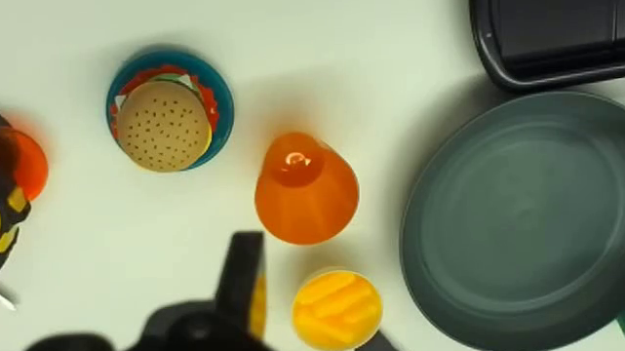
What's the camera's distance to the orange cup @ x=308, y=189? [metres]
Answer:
0.575 m
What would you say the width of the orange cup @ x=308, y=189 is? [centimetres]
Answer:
8.0 cm
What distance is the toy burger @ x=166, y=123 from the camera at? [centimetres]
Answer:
51.5 cm
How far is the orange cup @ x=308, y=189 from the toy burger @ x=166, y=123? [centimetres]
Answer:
12.8 cm
